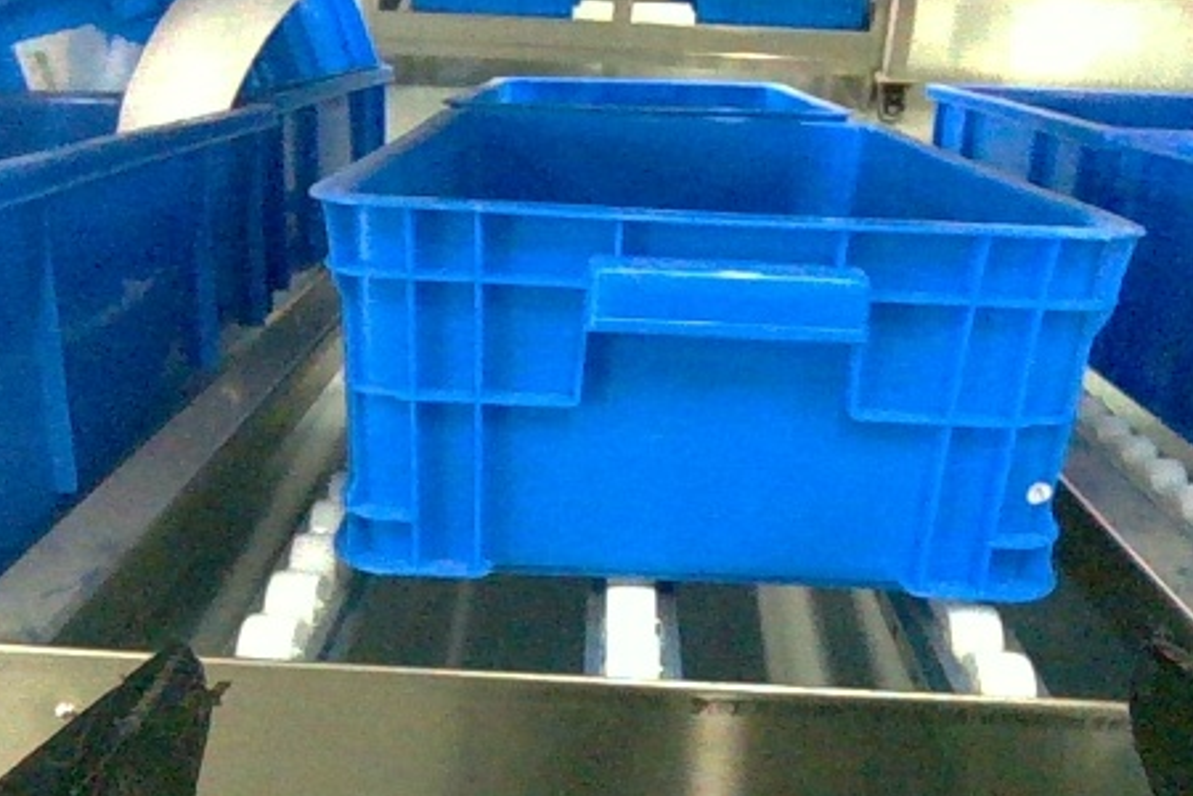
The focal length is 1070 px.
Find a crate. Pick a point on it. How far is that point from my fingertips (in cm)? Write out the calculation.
Where the fingertips would meet: at (673, 679), depth ~ 10.0 cm
Crate: at (719, 348), depth ~ 40.7 cm
Forward = object depth - fingertip depth = 40.7 - 10.0 = 30.7 cm
Right of the fingertips ~ 4.4 cm
Down from the fingertips ~ -5.7 cm
Distance = sqrt(forward**2 + right**2 + down**2) = sqrt(30.7**2 + 4.4**2 + (-5.7)**2) = 31.5 cm
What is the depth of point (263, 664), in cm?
35.8
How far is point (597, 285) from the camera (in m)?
0.383
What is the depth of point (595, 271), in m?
0.382
